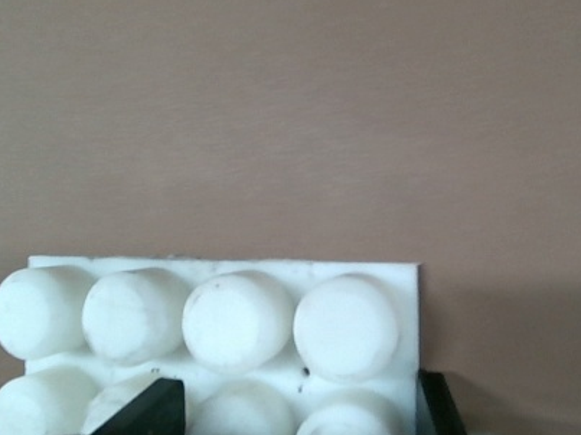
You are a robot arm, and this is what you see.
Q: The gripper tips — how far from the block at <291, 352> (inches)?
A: About 0.8 inches.
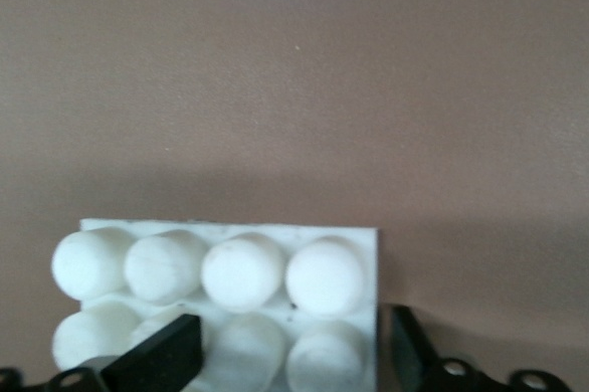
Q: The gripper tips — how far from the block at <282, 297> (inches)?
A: About 0.8 inches.
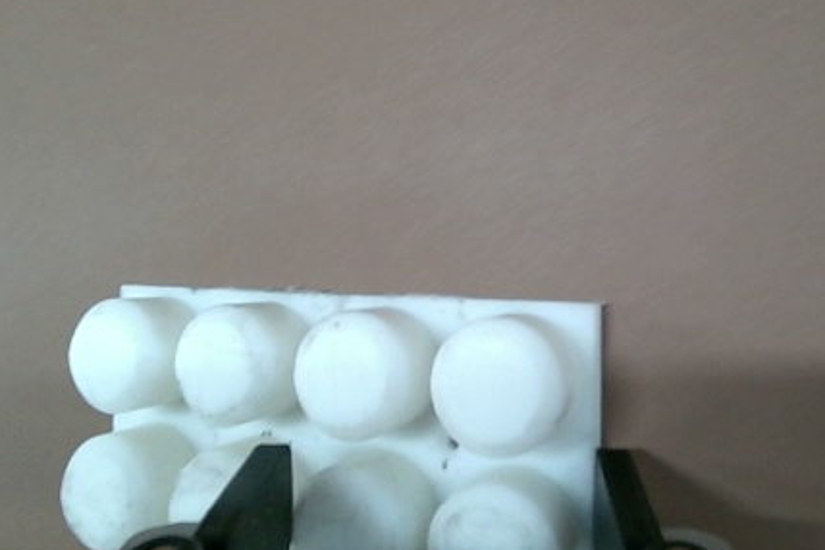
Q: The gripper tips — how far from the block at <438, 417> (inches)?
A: About 1.0 inches.
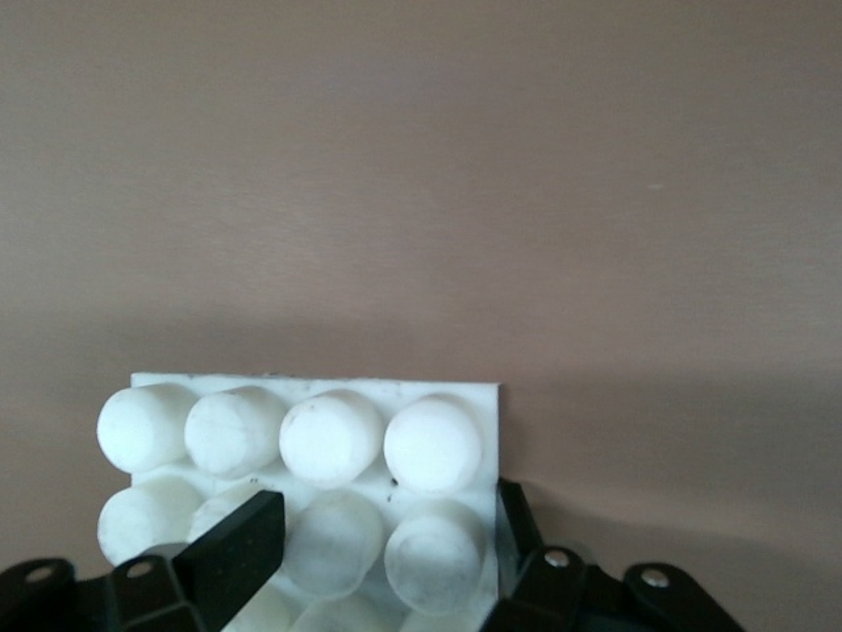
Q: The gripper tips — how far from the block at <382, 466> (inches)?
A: About 0.8 inches.
